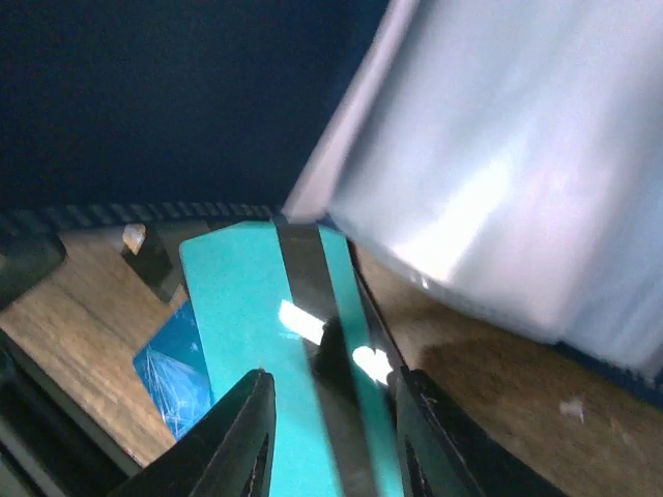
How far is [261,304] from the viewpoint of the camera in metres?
0.115

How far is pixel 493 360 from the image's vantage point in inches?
3.53

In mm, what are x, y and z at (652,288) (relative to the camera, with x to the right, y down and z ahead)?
(59, 7, 73)

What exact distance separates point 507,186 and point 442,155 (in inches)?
0.60

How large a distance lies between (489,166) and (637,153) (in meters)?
0.025

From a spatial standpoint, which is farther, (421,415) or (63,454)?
(63,454)

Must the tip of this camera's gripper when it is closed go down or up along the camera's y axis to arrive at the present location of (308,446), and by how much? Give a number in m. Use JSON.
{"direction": "down", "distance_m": 0.021}

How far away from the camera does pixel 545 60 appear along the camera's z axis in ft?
0.256

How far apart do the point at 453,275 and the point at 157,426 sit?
117mm

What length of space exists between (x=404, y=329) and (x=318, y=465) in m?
0.047

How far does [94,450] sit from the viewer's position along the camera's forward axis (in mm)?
164

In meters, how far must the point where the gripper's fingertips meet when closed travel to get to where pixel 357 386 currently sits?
0.011

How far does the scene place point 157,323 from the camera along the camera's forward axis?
0.447ft

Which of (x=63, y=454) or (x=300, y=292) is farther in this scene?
(x=63, y=454)

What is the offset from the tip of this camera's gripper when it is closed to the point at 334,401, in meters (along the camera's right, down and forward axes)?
(0.000, 0.006, 0.012)

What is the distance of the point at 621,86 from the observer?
0.073m

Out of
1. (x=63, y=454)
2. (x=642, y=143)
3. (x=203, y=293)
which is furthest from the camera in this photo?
(x=63, y=454)

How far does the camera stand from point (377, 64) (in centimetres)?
9.3

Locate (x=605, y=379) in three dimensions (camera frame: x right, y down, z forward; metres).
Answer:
(0.056, 0.026, 0.080)

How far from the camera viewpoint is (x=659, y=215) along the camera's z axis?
0.072 metres

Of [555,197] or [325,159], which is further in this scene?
[325,159]

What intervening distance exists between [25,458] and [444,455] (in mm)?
206

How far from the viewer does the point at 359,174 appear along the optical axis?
0.098 meters

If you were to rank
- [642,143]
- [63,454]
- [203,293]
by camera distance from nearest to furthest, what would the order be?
[642,143]
[203,293]
[63,454]

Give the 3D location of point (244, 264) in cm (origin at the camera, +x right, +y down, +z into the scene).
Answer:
(-2.4, 0.5, 11.7)

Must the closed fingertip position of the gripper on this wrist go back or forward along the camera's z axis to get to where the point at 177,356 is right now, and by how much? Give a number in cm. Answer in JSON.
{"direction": "forward", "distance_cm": 3.8}

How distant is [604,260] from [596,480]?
4.6 cm
